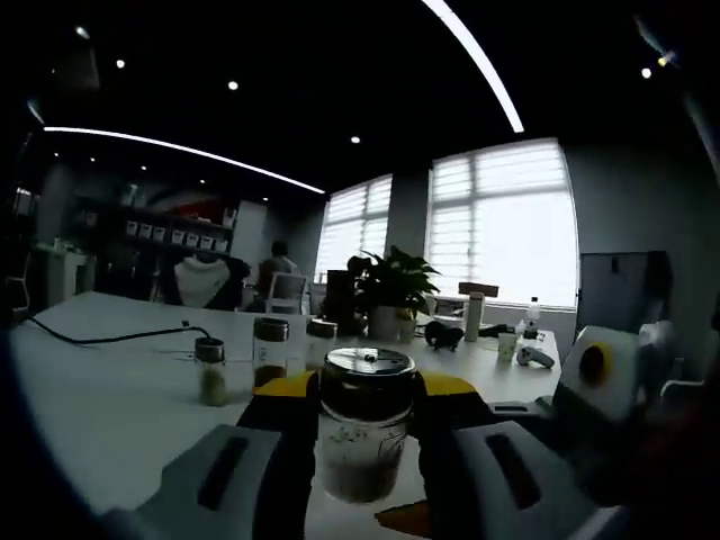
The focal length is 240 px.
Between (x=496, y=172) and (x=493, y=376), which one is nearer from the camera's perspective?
(x=493, y=376)

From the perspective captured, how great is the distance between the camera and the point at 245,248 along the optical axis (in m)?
4.56

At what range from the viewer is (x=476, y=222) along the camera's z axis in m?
2.31

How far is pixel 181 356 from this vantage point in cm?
33.7

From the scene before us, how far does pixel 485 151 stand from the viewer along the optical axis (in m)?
2.26

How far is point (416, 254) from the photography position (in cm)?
276.0

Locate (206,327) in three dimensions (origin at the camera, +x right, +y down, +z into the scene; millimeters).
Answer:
(-495, 179, 585)

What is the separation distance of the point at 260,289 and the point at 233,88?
221.2cm

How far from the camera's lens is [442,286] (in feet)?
8.17

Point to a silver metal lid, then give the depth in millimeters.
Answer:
(369,362), 100 millimeters

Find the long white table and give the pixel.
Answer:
[101,383]

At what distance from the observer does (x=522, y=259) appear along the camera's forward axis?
74.51 inches

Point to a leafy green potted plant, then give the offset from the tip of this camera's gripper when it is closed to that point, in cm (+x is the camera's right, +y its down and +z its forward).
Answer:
(394, 287), offset (10.2, 1.8, 76.9)

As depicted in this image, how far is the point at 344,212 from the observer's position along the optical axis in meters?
4.05

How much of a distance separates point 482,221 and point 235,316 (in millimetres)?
2345

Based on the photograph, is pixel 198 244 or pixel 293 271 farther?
pixel 198 244

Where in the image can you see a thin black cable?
[107,340]

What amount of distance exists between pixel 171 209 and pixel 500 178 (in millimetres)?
5565

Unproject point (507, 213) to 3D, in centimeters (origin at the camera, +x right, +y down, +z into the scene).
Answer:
(141.2, -56.7, 204.4)

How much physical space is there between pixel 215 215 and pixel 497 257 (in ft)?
16.67

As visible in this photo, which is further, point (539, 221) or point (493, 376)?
point (539, 221)
